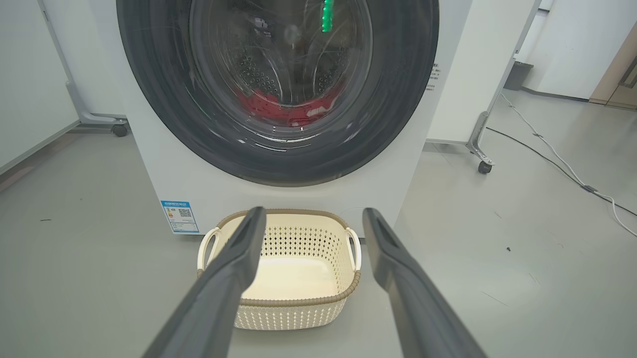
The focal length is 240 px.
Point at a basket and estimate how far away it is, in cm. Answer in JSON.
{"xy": [301, 287], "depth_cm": 53.1}
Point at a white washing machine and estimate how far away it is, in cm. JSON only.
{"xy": [281, 90], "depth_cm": 45.2}
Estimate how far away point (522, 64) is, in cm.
235.4
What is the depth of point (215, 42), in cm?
38.6
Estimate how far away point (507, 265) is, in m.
0.658
